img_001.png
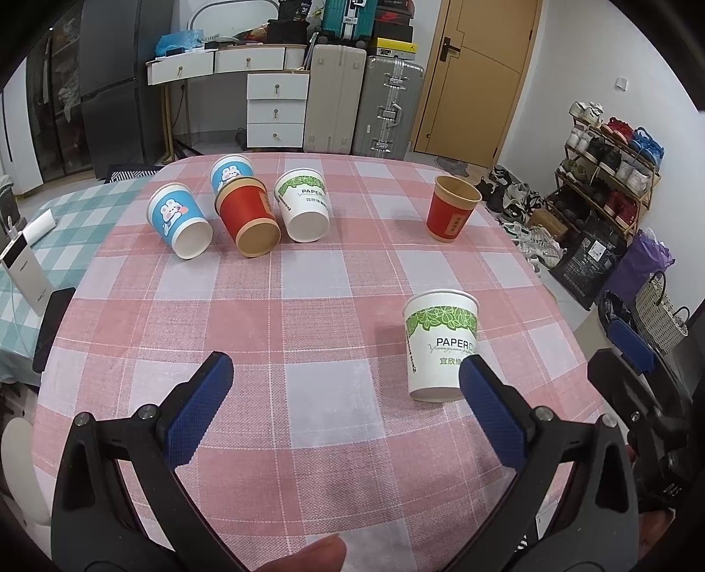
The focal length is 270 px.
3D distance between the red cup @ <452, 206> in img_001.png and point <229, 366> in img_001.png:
34 cm
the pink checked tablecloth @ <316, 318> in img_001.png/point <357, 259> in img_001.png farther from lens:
point <357, 259> in img_001.png
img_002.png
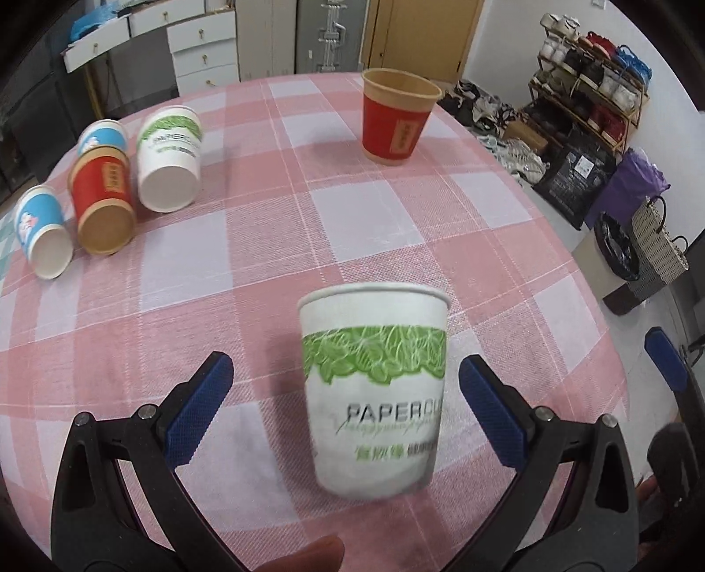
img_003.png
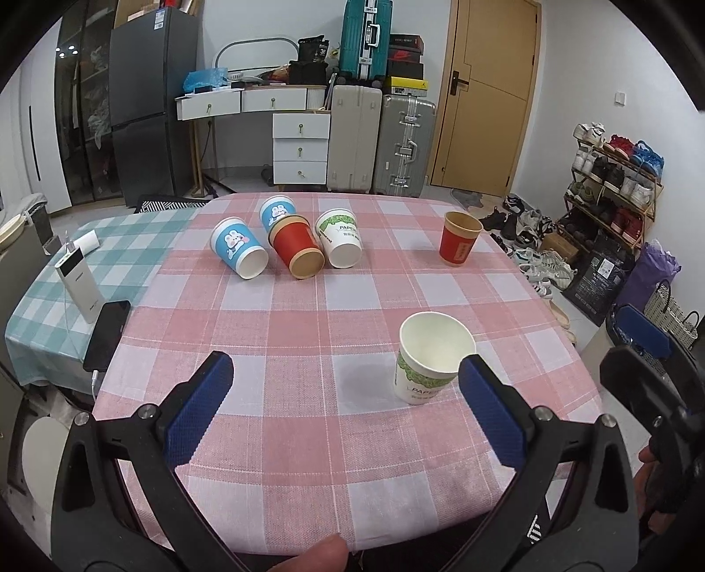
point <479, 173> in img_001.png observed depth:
218 cm
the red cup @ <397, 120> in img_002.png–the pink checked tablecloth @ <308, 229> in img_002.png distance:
12 cm
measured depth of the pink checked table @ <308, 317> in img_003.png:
36 cm
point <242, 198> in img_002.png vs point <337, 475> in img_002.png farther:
point <242, 198> in img_002.png
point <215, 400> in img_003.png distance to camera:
9 cm
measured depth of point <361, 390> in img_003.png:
28 cm
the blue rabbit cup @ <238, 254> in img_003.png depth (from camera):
37 cm
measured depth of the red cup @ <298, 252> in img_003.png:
39 cm
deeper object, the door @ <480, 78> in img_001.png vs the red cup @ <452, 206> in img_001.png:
the door
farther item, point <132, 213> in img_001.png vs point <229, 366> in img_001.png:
point <132, 213> in img_001.png
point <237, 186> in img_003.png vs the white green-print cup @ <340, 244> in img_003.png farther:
point <237, 186> in img_003.png
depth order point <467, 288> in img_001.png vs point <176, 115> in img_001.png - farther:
point <176, 115> in img_001.png
